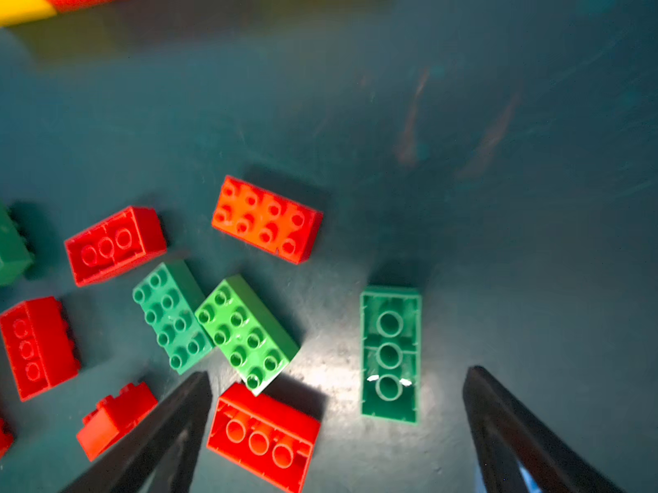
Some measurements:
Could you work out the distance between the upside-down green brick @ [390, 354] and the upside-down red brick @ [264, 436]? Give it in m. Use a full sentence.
The Euclidean distance from the upside-down green brick @ [390, 354] to the upside-down red brick @ [264, 436] measures 0.089 meters.
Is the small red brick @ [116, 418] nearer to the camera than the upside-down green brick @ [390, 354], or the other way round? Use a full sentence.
Of the two, the upside-down green brick @ [390, 354] and the small red brick @ [116, 418], the one nearest the camera is the upside-down green brick.
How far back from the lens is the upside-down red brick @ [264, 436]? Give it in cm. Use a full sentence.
The distance between the lens and the upside-down red brick @ [264, 436] is 16.5 centimeters.
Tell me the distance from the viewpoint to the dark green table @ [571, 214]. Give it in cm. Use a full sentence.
The dark green table @ [571, 214] appears at a camera distance of 15.0 centimeters.
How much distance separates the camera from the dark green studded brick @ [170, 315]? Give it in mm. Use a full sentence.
From where the picture was taken, the dark green studded brick @ [170, 315] is about 183 millimeters away.
